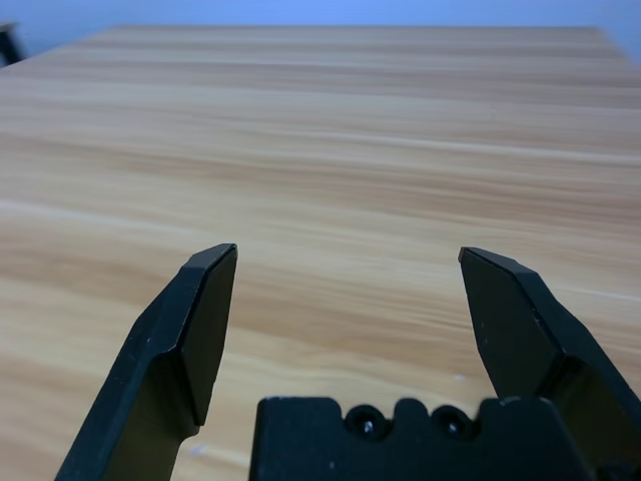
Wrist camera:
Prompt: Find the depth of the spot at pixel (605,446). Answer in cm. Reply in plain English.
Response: In this image, the depth of the spot at pixel (605,446) is roughly 7.2 centimetres.

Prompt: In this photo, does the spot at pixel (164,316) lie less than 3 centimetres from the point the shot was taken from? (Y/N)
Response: N

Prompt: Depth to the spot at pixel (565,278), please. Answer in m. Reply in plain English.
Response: The estimated depth of the spot at pixel (565,278) from the camera is 0.248 metres.

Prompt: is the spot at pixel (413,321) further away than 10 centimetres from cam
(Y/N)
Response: Y

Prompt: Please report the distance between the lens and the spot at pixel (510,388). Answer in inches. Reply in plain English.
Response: The spot at pixel (510,388) is at a depth of 3.8 inches.

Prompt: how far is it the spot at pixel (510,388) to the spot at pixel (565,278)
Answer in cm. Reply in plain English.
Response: The distance separating the spot at pixel (510,388) and the spot at pixel (565,278) is roughly 18.9 centimetres.

